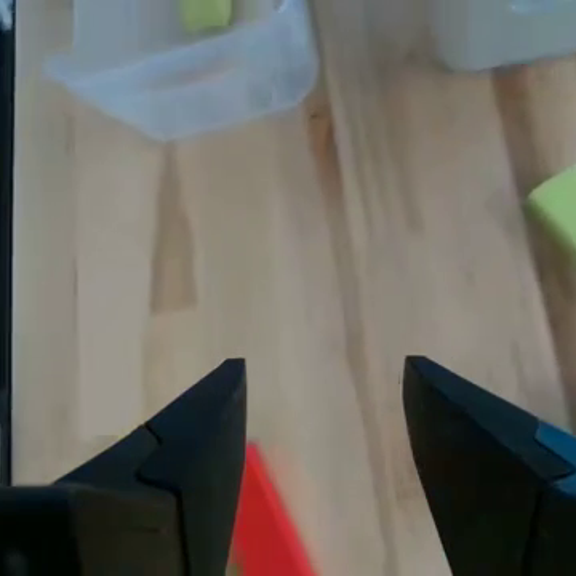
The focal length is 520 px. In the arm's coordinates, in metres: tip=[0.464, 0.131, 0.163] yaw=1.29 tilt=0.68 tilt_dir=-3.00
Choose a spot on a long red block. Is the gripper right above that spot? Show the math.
Long red block: pixel (269, 554)
Going straight down, the gripper lands at: (407, 402)
Error right in the image ≈ -0.072 m
Error up in the image ≈ -0.076 m
Image right, in the arm's axes = (cos(yaw), sin(yaw)) = (cos(1.29), sin(1.29)) = (0.277, 0.961)
Image up, in the arm's axes = (-sin(yaw), cos(yaw)) = (-0.961, 0.277)
Move = error right × image right + error up × image up = -0.072 × (0.277, 0.961) + (-0.076) × (-0.961, 0.277) = (0.053, -0.090) m
New position = tip + move = (0.464, 0.131) + (0.053, -0.090) = (0.517, 0.041) m
Length of the move = √(0.053² + (-0.090)²) = 0.104 m
Lined up (within 0.02 m)? 0.104 ≥ 0.02, so no
